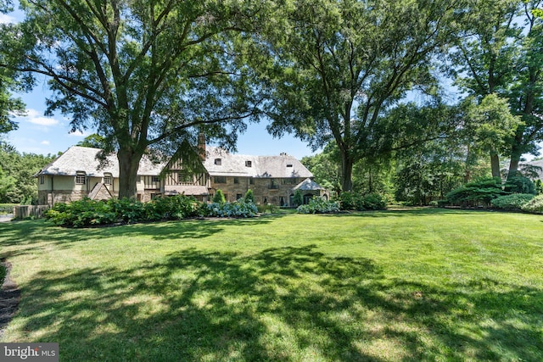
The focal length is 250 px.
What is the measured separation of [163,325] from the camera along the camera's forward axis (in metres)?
2.63

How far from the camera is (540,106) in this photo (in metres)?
22.0

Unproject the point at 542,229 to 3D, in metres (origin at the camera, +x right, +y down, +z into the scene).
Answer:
(8.09, 1.44, 7.45)

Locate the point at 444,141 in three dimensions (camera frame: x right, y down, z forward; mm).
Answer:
(13843, -3197, 20016)

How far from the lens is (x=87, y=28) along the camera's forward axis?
12055mm

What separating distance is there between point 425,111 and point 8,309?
2156cm

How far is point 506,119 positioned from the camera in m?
17.3

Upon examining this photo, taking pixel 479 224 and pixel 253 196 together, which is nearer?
pixel 479 224

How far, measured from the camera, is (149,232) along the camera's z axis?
773 centimetres

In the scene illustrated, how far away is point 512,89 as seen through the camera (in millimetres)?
22609

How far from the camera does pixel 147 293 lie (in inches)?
133

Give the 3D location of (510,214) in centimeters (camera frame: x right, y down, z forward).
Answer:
(1275, 177, 1333)

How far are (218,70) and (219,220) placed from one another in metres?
9.18

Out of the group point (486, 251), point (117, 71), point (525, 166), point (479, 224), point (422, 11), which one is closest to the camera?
point (486, 251)

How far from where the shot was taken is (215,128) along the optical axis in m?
15.1

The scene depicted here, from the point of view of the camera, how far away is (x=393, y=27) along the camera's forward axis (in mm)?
16766

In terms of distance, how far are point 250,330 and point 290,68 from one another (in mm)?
16633

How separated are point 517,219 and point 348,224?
6.85m

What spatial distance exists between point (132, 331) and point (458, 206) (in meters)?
26.4

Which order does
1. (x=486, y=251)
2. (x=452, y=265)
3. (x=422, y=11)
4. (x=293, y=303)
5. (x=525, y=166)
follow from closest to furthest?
(x=293, y=303) < (x=452, y=265) < (x=486, y=251) < (x=422, y=11) < (x=525, y=166)

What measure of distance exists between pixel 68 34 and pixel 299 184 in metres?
25.9

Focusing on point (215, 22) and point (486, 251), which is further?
point (215, 22)

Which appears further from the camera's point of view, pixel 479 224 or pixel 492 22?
pixel 492 22
